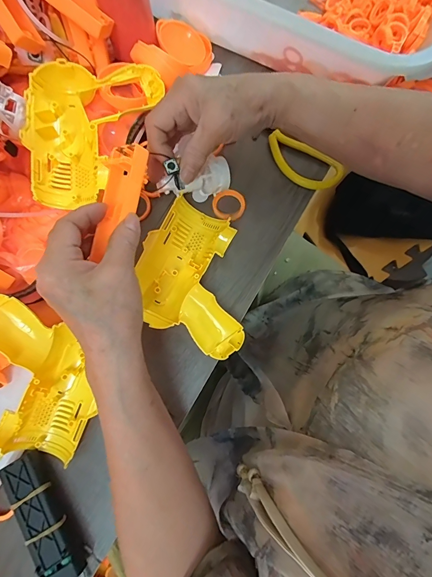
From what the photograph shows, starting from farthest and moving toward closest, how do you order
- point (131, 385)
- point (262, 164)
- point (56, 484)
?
point (262, 164)
point (56, 484)
point (131, 385)

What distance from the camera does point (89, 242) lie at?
26.4cm

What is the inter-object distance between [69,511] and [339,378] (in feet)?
0.899

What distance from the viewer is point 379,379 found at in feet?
0.623

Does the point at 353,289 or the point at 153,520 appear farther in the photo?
the point at 353,289

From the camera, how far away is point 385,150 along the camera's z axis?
265 mm

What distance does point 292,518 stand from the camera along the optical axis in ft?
0.592

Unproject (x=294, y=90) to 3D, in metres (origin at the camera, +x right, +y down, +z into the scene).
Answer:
(0.064, -0.160, 0.253)

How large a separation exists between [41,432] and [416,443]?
31.0 cm

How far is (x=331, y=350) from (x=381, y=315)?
52 mm

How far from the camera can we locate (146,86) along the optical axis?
31.1 cm

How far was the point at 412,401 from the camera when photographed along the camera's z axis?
0.170 m

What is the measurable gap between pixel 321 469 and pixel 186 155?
0.253 m

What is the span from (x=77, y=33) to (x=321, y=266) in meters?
0.413

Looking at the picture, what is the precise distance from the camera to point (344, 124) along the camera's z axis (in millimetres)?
262

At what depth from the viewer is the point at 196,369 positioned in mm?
317

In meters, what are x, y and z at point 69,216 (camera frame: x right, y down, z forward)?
(-0.103, -0.050, 0.220)

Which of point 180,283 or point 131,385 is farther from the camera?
point 180,283

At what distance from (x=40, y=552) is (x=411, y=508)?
0.290 m

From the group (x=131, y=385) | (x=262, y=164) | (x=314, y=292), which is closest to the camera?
(x=131, y=385)

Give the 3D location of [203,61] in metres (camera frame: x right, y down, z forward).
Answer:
(-0.015, -0.266, 0.368)

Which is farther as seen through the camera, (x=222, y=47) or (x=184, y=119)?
(x=222, y=47)

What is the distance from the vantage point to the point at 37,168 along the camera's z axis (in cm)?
28.9
